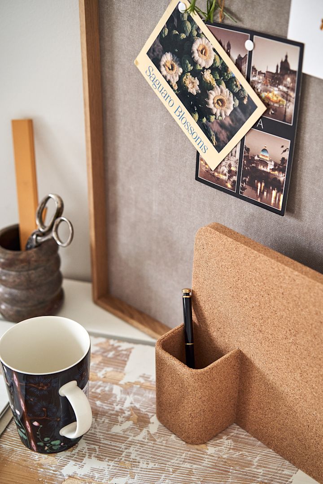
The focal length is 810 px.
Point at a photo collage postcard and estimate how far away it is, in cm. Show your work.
Position in the image: (274, 126)
Endpoints: (255, 203), (265, 35)
Size in pixels = √((265 - 255)² + (203 - 35)²) = 168 px
True size ≈ 15.9 cm
Distance = focal length × true size / size in pixels = 810 × 15.9 / 168 = 76.7 cm
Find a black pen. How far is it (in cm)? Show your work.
Position in the image: (188, 327)
Endpoints: (186, 289), (190, 367)
Size in pixels = √((190 - 186)² + (367 - 289)²) = 78 px
True size ≈ 8.0 cm
Distance = focal length × true size / size in pixels = 810 × 8.0 / 78 = 83.1 cm
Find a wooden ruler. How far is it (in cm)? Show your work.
Position in the image: (24, 176)
Endpoints: (23, 119), (24, 249)
Size in pixels = √((24 - 23)² + (249 - 119)²) = 130 px
True size ≈ 16.2 cm
Distance = focal length × true size / size in pixels = 810 × 16.2 / 130 = 100.9 cm
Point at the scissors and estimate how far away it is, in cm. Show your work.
Position in the image: (51, 226)
Endpoints: (32, 248), (59, 196)
Size in pixels = √((59 - 32)² + (248 - 196)²) = 59 px
True size ≈ 6.9 cm
Distance = focal length × true size / size in pixels = 810 × 6.9 / 59 = 94.7 cm
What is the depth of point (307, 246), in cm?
78.1
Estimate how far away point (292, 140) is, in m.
0.74
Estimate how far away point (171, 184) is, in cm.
88.7
